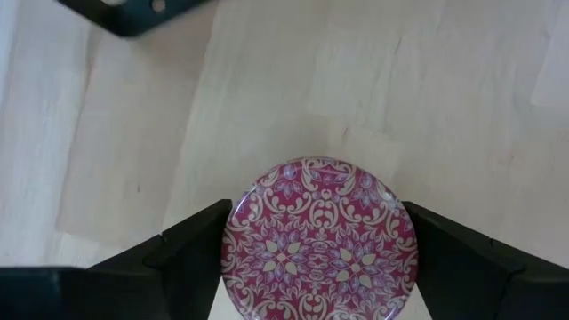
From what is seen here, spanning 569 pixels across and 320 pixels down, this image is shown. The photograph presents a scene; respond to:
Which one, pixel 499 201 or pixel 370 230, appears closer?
pixel 370 230

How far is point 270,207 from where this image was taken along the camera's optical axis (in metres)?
0.084

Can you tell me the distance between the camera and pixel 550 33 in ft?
0.395

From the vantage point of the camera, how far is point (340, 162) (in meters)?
0.083

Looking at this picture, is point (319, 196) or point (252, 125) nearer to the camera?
point (319, 196)

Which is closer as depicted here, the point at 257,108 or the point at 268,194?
the point at 268,194

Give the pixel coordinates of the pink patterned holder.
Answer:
(317, 239)

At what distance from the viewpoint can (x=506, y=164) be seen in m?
0.124

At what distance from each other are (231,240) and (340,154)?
6.2cm

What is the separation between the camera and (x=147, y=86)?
4.89 inches

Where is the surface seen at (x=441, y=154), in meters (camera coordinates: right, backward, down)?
(0.067, -0.124, -0.004)

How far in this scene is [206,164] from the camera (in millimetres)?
126

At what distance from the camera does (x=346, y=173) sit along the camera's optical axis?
0.082 m

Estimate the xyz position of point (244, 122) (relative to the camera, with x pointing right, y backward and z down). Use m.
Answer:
(-0.018, -0.125, -0.018)

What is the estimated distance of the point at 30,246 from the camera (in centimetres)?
12.9

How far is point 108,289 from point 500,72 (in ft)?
0.504

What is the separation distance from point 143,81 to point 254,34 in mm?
52

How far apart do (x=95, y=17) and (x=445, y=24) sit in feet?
0.462
